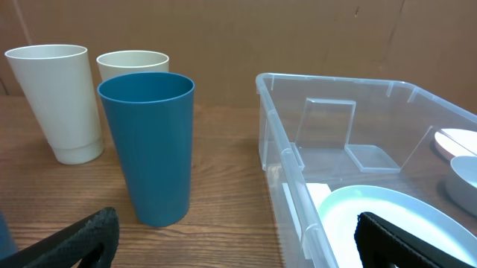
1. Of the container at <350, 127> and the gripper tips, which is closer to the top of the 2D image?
The container at <350, 127> is nearer the top of the 2D image than the gripper tips.
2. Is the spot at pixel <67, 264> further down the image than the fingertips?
Yes.
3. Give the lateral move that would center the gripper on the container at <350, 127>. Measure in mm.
211 mm right to line up with the container at <350, 127>.
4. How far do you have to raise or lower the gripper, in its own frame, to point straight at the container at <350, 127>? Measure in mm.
The TCP, moving up or down in the gripper's frame to center on the container at <350, 127>, needs to go 117 mm down.
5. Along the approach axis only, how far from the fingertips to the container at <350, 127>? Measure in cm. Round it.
About 35 cm along the axis.
